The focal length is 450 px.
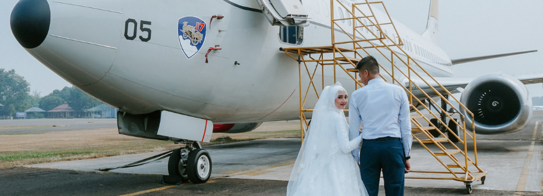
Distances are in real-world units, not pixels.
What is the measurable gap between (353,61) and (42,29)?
4.78 meters

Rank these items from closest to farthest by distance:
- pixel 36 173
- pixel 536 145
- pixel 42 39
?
pixel 42 39 < pixel 36 173 < pixel 536 145

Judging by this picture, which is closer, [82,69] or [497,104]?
[82,69]

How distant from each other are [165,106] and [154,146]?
30.7ft

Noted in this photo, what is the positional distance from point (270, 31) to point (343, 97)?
298 cm

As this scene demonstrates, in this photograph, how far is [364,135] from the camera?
3867 millimetres

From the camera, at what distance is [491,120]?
35.0 ft

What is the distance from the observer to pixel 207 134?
21.7ft

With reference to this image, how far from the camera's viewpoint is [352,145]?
398 cm

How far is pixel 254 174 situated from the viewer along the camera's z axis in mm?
7934

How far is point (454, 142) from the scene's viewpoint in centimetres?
1384

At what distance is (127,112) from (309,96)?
3.25 m

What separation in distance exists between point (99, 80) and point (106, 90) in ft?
0.74

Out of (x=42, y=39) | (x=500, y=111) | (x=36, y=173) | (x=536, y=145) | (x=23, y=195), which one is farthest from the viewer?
(x=536, y=145)

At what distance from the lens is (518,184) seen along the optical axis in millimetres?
6262

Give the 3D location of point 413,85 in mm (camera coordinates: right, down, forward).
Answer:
(3892, -330, 12266)

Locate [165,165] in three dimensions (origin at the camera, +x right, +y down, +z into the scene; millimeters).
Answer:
(-2320, 1475, 9781)

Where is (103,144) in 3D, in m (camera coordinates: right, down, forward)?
(-6.28, 1.72, 16.69)

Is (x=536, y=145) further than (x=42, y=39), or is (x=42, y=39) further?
(x=536, y=145)

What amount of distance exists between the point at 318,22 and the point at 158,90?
137 inches

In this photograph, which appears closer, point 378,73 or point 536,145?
point 378,73

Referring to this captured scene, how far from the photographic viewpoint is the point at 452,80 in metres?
13.0

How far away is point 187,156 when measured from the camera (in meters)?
6.73
